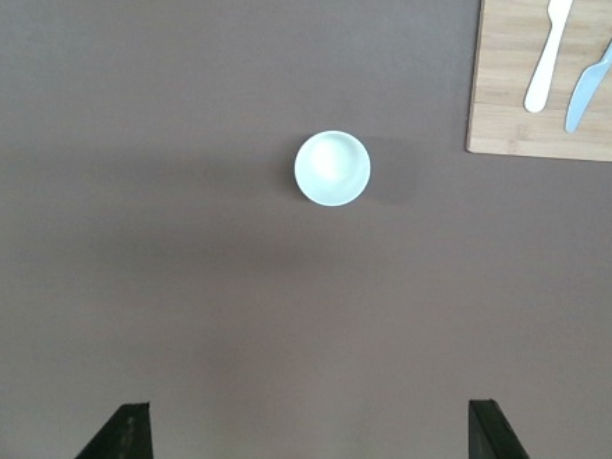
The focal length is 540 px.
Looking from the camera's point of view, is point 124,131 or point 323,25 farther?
point 124,131

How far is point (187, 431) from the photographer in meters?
0.729

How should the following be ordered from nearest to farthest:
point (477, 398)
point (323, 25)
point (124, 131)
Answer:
point (323, 25) < point (124, 131) < point (477, 398)

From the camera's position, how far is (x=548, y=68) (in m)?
0.569

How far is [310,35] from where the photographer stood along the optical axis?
1.936ft

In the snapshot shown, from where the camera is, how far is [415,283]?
0.653m

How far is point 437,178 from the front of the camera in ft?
2.031

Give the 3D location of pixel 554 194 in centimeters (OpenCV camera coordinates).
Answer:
(29.2, -4.2, 61.2)

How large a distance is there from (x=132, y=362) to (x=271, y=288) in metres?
0.208

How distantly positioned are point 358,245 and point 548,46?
310 mm

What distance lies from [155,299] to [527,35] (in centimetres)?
53.6

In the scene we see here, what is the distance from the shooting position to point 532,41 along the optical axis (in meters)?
0.564

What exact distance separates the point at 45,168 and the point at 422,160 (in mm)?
443

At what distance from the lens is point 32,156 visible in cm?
65.0

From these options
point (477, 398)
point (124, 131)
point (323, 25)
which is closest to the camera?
point (323, 25)

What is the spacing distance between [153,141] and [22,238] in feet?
0.677

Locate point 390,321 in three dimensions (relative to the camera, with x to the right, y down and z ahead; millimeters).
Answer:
(105, 115, 669)

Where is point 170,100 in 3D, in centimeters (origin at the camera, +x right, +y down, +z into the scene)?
(-15.3, -14.7, 62.0)

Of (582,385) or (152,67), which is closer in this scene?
(152,67)

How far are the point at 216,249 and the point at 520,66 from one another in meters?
0.410

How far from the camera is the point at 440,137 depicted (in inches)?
23.88

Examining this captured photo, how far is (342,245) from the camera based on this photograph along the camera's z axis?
2.126 ft
